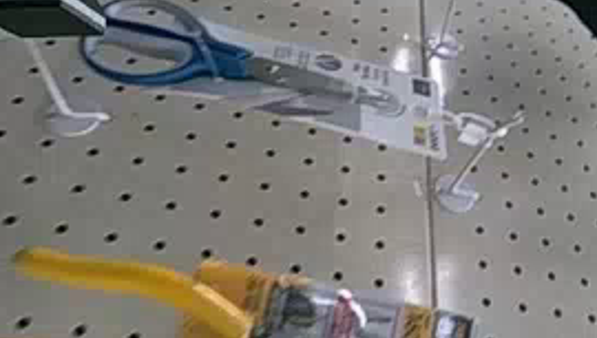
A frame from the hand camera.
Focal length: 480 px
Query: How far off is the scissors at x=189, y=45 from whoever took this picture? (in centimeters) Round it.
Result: 28
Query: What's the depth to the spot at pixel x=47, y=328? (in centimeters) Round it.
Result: 26
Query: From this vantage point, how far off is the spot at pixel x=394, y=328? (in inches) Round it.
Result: 8
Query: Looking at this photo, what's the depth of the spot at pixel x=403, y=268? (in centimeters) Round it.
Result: 33
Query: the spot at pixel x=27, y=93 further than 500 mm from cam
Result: no
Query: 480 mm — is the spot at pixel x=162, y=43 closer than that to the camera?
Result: yes
